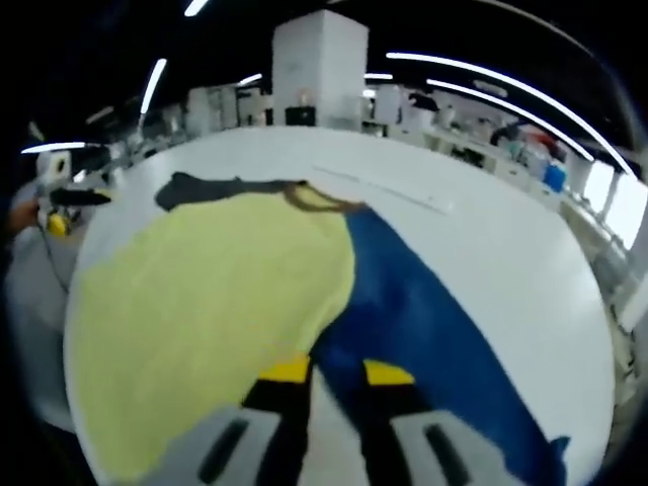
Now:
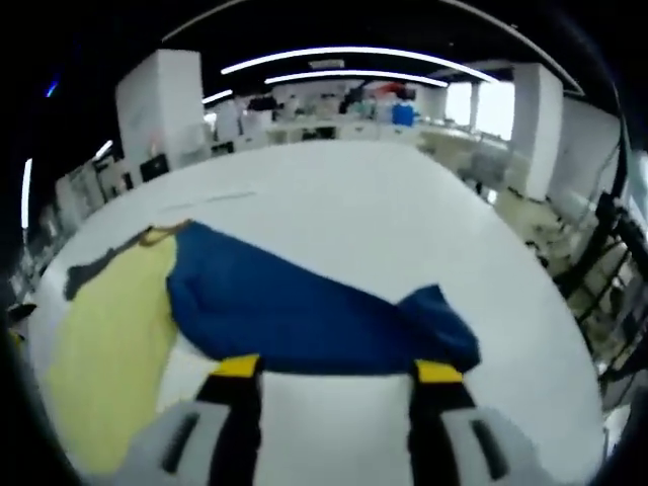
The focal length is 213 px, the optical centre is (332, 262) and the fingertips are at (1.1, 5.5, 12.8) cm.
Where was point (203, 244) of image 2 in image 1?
[381, 246]
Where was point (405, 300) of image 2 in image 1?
[553, 440]
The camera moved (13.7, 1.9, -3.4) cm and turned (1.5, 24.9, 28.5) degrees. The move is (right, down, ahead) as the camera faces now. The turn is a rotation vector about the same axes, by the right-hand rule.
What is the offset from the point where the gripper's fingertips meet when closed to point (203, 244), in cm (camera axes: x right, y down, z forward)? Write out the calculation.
Match in image 1: (381, 246)
Lens distortion: too large to triangulate
Estimated depth: about 24.8 cm
Right of the camera: about -17.4 cm
Down from the camera: about -2.4 cm
Offset = (right, down, depth) - fingertips = (-17.4, -2.4, 24.8) - (1.1, 5.5, 12.8) = (-18.5, -7.9, 12.0) cm
If I closed now, would that point be between the fingertips? no
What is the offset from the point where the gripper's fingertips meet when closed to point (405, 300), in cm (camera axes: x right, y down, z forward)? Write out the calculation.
Match in image 1: (553, 440)
Lens distortion: too large to triangulate
Estimated depth: about 15.6 cm
Right of the camera: about 5.7 cm
Down from the camera: about 2.9 cm
Offset = (right, down, depth) - fingertips = (5.7, 2.9, 15.6) - (1.1, 5.5, 12.8) = (4.6, -2.6, 2.8) cm
If I closed now, would that point be between the fingertips? no
